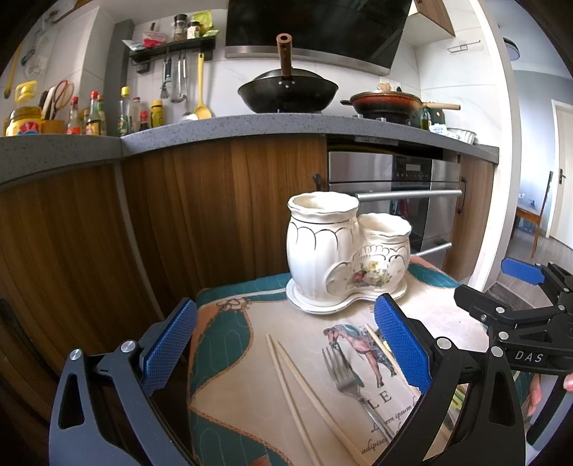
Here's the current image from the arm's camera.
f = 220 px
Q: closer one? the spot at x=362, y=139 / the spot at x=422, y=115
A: The spot at x=362, y=139
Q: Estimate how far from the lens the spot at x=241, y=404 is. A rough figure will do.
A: 7 inches
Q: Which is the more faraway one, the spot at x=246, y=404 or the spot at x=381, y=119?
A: The spot at x=381, y=119
